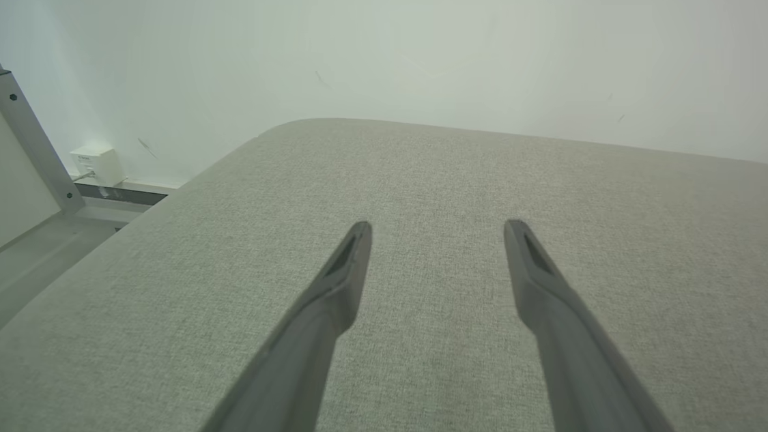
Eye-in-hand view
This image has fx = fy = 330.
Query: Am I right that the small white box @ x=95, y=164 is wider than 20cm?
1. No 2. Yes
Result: 1
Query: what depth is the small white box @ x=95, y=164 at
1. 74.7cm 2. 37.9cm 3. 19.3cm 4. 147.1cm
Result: 1
